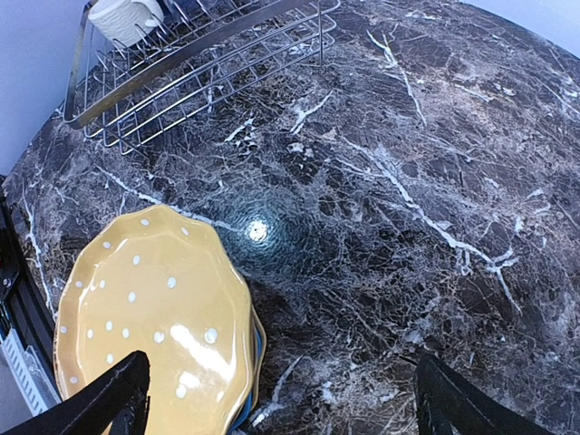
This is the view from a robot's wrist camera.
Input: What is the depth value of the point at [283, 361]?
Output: I'd say 22.9 cm.
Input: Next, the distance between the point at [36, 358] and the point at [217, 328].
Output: 30.1 cm or so.
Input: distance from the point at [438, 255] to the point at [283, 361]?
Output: roughly 15.1 cm
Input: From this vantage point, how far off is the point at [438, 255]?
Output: Estimated at 23.1 cm.
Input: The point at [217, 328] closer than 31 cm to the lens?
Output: yes
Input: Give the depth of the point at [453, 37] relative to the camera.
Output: 31.2 cm or so.
